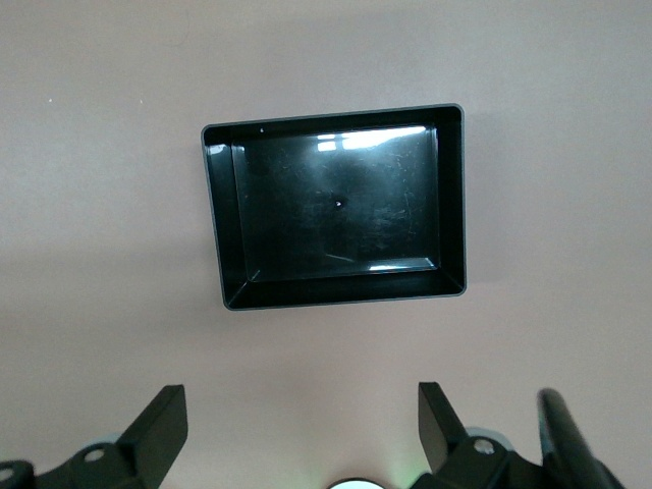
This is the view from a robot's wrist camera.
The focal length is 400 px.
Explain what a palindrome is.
A palindrome is a word or phrase that reads the same forwards and backwards.
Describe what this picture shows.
An empty, shiny black rectangular tray sits on a plain pale surface, with dark gripper parts visible along the bottom edge.
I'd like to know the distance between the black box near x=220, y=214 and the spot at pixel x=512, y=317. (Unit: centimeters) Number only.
47.4
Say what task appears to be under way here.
The gripper may be approaching the black tray, but the exact task isn't clear.
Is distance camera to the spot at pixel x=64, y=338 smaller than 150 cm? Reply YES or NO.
YES
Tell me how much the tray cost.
The photo can't show its price.
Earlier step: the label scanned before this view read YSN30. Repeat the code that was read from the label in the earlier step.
The label read YSN30.
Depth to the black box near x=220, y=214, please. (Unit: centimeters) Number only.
52.9
